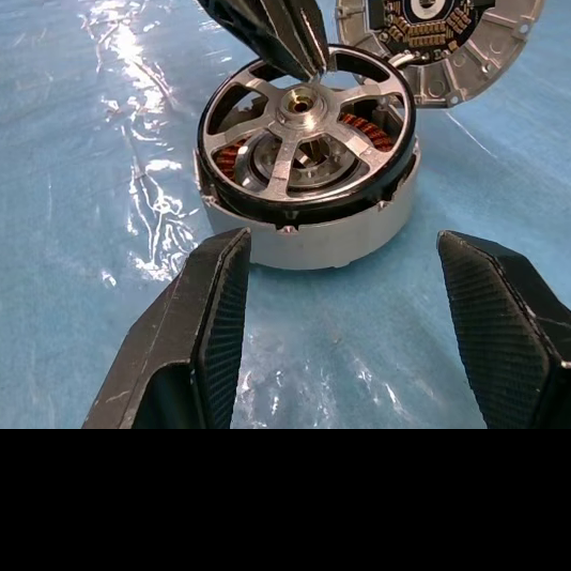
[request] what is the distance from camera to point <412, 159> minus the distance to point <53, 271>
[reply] -3.0 centimetres.
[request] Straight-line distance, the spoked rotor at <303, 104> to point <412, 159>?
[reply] 4.6 centimetres.
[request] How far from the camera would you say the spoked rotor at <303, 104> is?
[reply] 16.0 centimetres.
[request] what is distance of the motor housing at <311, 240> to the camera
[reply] 14.8 centimetres.
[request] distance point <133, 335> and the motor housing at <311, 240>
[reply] 8.8 centimetres.
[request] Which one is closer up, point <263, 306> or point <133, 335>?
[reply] Point <133, 335>.
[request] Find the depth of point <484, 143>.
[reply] 21.3 centimetres.
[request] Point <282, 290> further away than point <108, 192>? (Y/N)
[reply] N.
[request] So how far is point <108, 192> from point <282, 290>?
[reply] 11.2 centimetres.
